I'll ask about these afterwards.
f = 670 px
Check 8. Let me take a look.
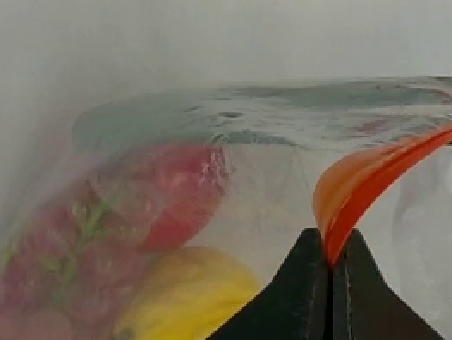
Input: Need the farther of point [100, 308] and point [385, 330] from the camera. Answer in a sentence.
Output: Point [100, 308] is the farther one.
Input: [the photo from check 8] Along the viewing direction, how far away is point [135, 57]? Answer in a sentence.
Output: I'd say 0.387 m.
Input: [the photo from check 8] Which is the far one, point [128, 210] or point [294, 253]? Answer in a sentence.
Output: The farther one is point [128, 210].
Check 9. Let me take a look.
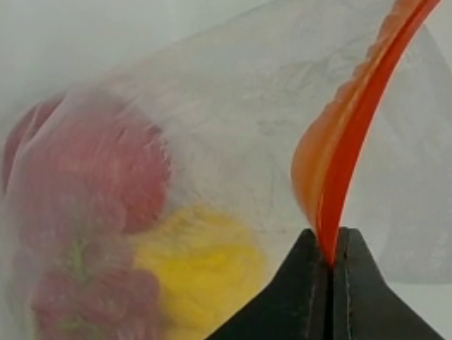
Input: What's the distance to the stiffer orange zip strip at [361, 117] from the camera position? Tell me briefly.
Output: Depth: 0.129 m.
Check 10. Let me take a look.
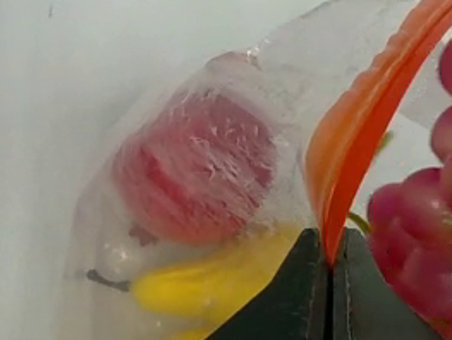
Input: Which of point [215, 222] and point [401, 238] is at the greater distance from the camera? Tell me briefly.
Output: Farther: point [215, 222]
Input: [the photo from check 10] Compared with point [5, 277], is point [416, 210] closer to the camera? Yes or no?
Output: Yes.
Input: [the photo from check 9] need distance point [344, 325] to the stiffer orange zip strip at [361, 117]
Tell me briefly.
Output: About 0.051 m.
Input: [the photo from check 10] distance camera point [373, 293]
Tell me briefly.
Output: Looks like 0.102 m.
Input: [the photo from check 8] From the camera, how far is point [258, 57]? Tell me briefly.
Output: About 0.424 m from the camera.
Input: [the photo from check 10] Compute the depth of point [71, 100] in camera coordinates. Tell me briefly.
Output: 0.353 m or so.
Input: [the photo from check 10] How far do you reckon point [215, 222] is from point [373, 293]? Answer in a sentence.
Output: It's about 0.221 m.
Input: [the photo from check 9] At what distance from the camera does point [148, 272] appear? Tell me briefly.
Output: Around 0.318 m.
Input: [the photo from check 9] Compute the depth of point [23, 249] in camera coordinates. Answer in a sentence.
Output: It's 0.348 m away.
